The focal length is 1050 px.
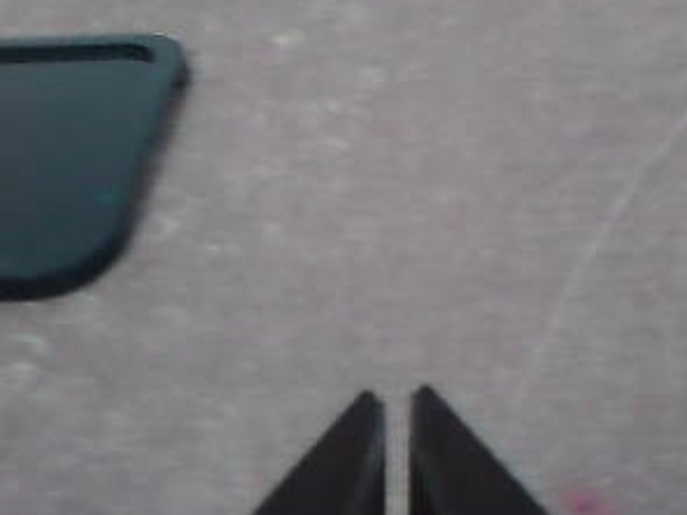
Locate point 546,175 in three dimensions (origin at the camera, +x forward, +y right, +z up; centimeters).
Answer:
(36.2, 7.1, 2.8)

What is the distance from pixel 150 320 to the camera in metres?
0.317

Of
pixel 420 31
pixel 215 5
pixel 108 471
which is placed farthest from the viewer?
pixel 215 5

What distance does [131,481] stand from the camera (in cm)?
27.0

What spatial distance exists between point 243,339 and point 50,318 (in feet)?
0.198

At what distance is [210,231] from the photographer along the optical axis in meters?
0.349

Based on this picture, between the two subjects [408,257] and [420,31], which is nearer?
[408,257]

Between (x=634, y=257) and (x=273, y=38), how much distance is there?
8.06 inches

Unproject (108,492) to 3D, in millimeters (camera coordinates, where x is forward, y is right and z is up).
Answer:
(268, -58, -58)

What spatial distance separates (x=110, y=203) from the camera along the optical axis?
355 millimetres

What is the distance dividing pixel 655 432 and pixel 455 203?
0.112 metres

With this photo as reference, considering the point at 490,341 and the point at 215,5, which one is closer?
the point at 490,341

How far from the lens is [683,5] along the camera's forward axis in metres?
0.460

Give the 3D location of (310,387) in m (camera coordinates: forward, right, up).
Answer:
(0.291, -0.009, -0.035)

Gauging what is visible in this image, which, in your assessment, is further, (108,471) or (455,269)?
(455,269)

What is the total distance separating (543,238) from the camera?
335 mm

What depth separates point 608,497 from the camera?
25.5 cm

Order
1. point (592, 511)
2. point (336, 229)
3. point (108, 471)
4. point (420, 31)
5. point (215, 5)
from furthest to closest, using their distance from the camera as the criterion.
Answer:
point (215, 5)
point (420, 31)
point (336, 229)
point (108, 471)
point (592, 511)

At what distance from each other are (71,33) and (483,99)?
192mm

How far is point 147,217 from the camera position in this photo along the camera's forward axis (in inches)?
14.09

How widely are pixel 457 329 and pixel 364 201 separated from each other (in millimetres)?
71

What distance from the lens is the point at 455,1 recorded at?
0.475 m

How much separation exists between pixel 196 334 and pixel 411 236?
7.7 centimetres
